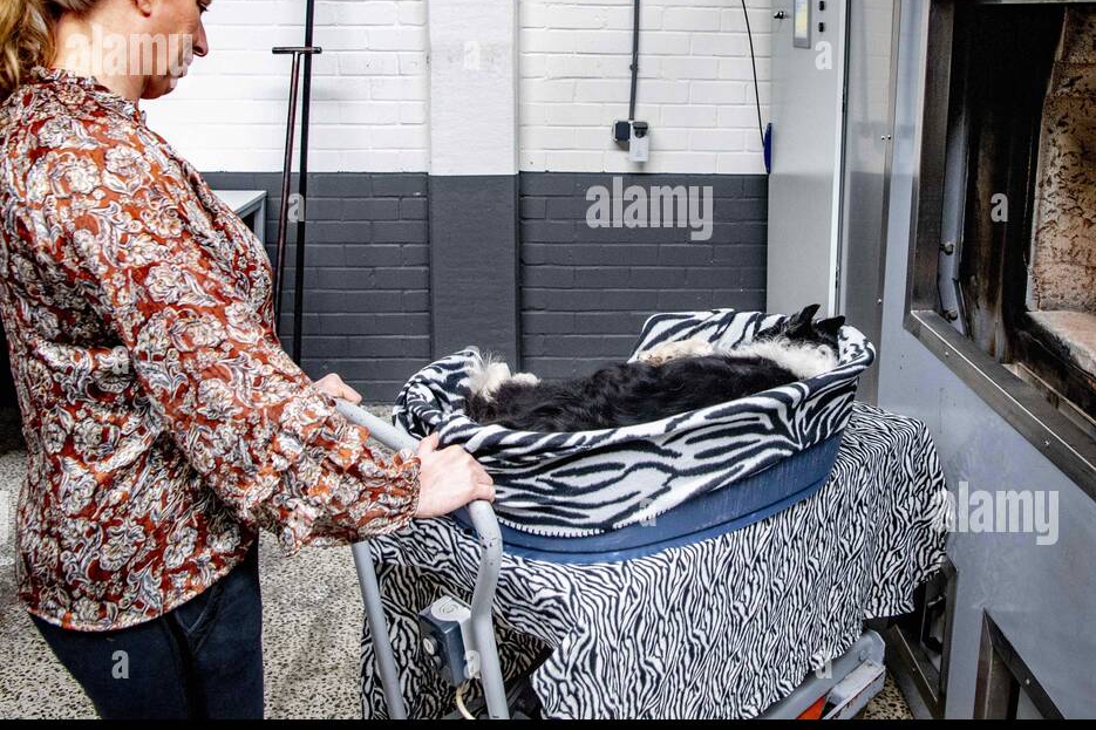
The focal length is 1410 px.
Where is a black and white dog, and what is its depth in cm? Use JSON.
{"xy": [658, 381], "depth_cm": 224.9}
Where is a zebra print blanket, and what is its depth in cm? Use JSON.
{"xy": [686, 597], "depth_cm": 209.2}
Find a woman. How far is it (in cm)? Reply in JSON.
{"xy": [148, 333], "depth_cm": 179.8}
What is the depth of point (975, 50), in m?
2.827
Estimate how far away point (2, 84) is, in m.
1.907
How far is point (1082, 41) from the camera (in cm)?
257.9
